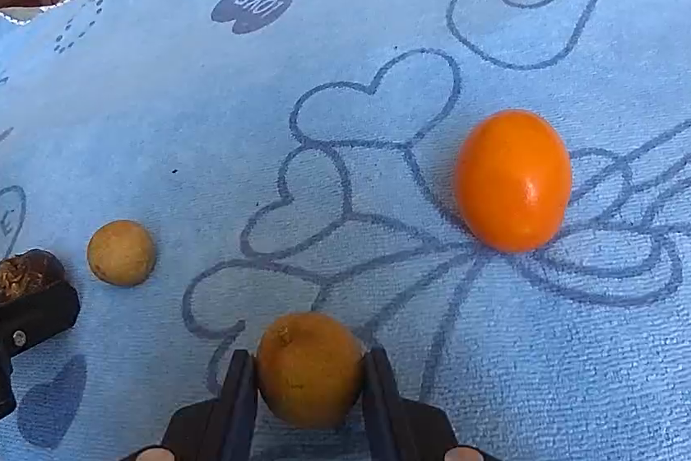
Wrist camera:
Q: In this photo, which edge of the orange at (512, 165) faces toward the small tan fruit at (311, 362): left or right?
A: left
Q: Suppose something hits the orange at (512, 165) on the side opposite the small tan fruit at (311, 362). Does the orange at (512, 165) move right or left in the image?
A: left
